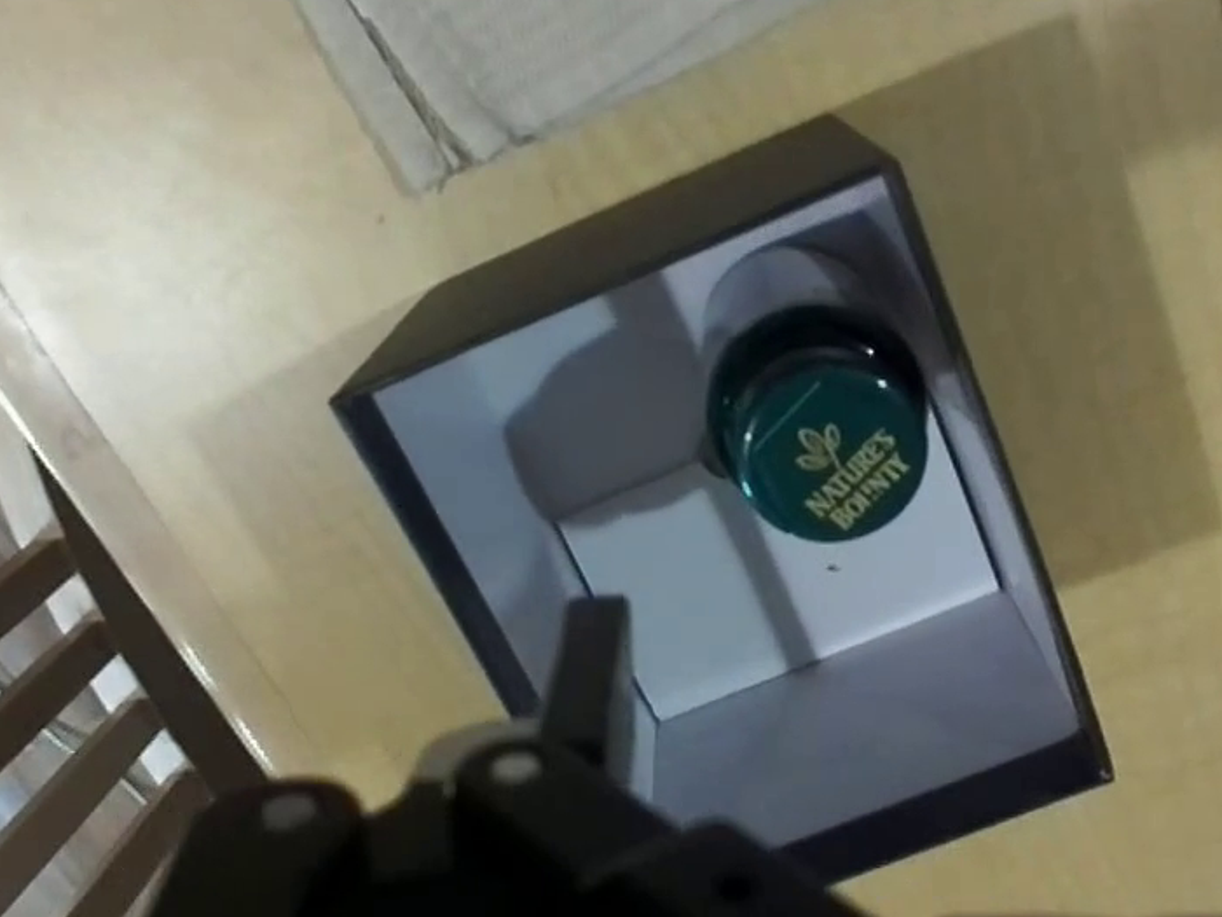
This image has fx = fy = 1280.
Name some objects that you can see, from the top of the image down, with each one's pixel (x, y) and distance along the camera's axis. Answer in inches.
green bottle: [817, 406], 10.1 in
open black box: [531, 425], 14.3 in

